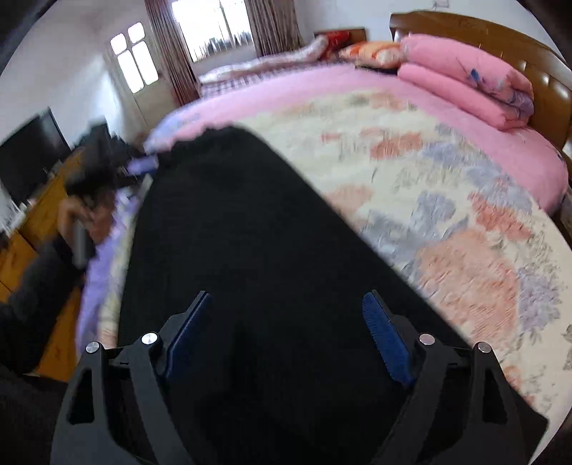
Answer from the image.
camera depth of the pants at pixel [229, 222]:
216 millimetres
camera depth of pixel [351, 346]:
126 millimetres
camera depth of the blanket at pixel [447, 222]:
177 millimetres
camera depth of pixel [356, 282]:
156 millimetres
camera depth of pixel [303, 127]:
356 millimetres
